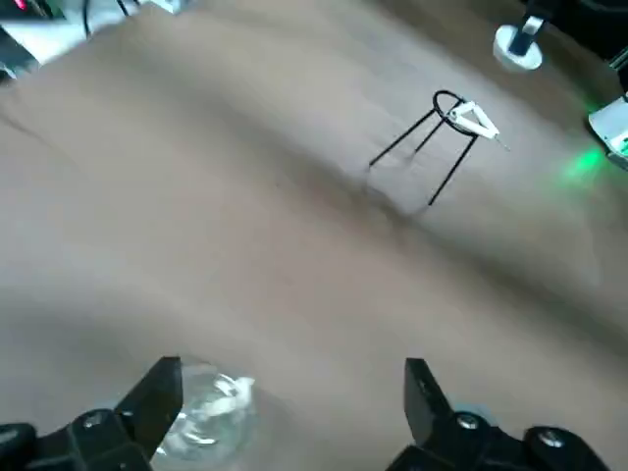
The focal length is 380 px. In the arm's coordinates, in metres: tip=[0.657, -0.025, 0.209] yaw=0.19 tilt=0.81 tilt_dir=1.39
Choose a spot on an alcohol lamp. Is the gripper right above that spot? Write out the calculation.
Alcohol lamp: pixel (211, 412)
Spot straight below the gripper: (219, 435)
Error right in the image ≈ -0.010 m
Error up in the image ≈ 0.017 m
Image right, in the arm's axes = (cos(yaw), sin(yaw)) = (cos(0.19), sin(0.19)) = (0.982, 0.189)
Image up, in the arm's axes = (-sin(yaw), cos(yaw)) = (-0.189, 0.982)
Move = error right × image right + error up × image up = -0.010 × (0.982, 0.189) + 0.017 × (-0.189, 0.982) = (-0.013, 0.015) m
Goal = tip + move = (0.657, -0.025) + (-0.013, 0.015) = (0.644, -0.010) m
Distance to move = √((-0.013)² + 0.015²) = 0.01985 m
Lined up (within 0.02 m)? 0.01985 < 0.02, so yes
